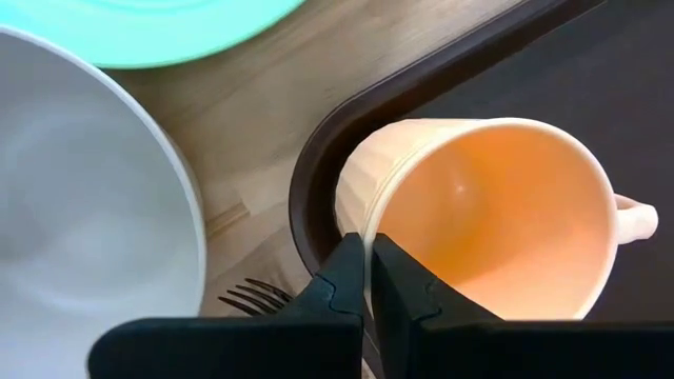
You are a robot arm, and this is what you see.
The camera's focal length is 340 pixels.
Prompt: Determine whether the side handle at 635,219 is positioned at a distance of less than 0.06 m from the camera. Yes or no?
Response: no

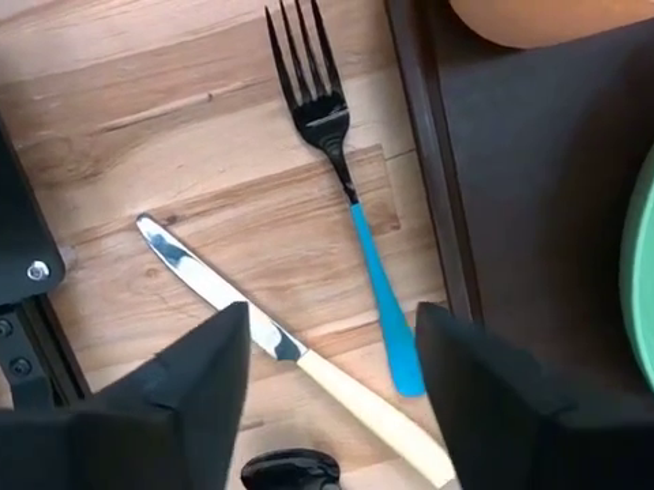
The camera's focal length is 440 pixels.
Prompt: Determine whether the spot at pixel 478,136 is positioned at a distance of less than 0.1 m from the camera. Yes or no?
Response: no

